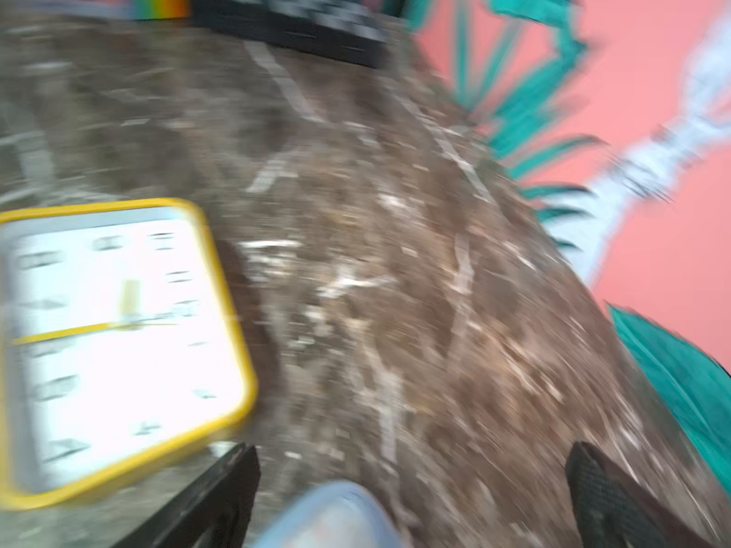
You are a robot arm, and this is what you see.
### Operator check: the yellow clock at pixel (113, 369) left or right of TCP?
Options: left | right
left

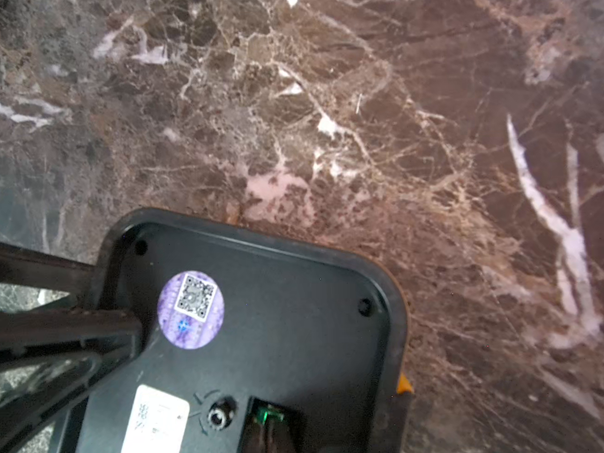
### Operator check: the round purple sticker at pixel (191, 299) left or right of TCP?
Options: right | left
left

